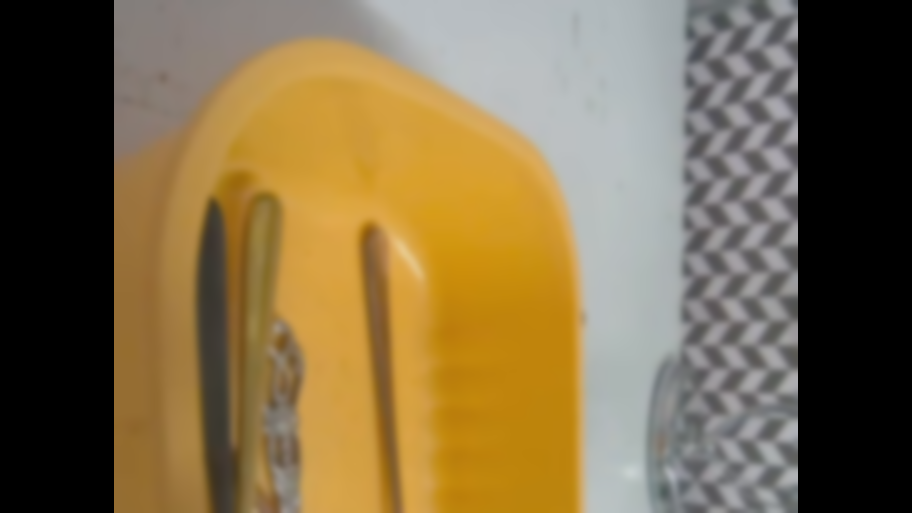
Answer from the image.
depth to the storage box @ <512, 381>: 24 cm.
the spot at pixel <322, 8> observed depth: 23 cm.
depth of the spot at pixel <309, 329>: 21 cm.
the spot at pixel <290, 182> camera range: 20 cm.
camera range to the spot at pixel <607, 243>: 50 cm.
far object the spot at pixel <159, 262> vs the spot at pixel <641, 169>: The spot at pixel <641, 169>.
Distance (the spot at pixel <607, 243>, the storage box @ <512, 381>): 29 cm.
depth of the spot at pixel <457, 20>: 32 cm.
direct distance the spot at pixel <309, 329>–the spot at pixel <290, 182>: 5 cm.
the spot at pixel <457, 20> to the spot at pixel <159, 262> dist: 25 cm.
